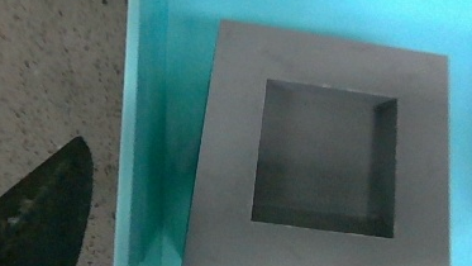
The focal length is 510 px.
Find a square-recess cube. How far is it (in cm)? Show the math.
Location: (322, 198)
Edge pixels: (200, 149), (447, 178)
Size in pixels = √((447 − 200)² + (178 − 149)²) = 249 px
Actual size ≈ 8.9 cm
Distance = focal length × actual size / size in pixels = 510 × 8.9 / 249 = 18.2 cm
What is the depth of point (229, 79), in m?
0.179
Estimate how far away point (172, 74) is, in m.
0.256
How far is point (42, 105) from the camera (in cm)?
25.1
